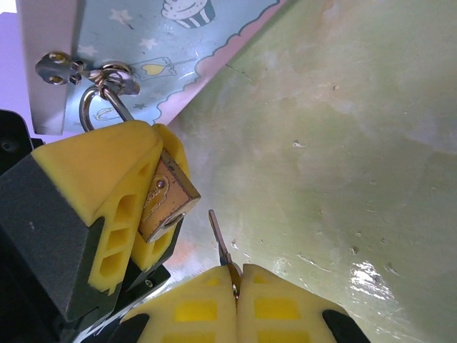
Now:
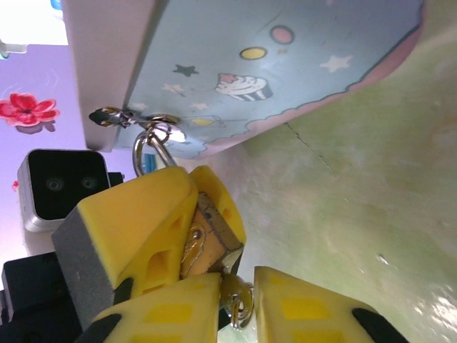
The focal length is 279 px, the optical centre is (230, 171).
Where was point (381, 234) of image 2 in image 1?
[294, 121]
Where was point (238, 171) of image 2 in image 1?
[177, 121]
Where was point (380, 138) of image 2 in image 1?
[286, 34]
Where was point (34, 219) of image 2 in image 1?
out of view
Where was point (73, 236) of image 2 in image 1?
moved
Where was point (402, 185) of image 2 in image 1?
[305, 68]
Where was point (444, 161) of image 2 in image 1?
[332, 33]
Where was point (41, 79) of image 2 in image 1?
out of view
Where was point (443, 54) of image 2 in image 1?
out of view
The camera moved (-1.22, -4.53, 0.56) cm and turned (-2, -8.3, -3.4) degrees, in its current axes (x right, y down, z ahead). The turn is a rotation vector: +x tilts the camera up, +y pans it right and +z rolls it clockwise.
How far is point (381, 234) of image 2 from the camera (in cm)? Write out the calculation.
Same point in image 1: (294, 121)
Lens distortion: small
Without the rotation = (294, 121) rotated by (2, 8.3, 3.4) degrees = (342, 114)
Parallax in y = 114 - 234 = -120 px
Pixels from centre = 114 - 171 = -57 px
Depth = (focal length * move down - pixels from centre * move ahead) / parallax = (279 * (-4.53) - (-57) * 0.56) / (-120) = (-1263.87 - (-31.92)) / (-120) = -1231.95 / (-120) = 10.3 cm
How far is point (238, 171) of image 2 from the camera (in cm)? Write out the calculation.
Same point in image 1: (177, 121)
Lens distortion: small
Without the rotation = (177, 121) rotated by (2, 8.3, 3.4) degrees = (221, 110)
Parallax in y = 110 - 171 = -61 px
Pixels from centre = 110 - 171 = -61 px
Depth = (focal length * move down - pixels from centre * move ahead) / parallax = (279 * (-4.53) - (-61) * 0.56) / (-61) = (-1263.87 - (-34.16)) / (-61) = -1229.71 / (-61) = 20.2 cm
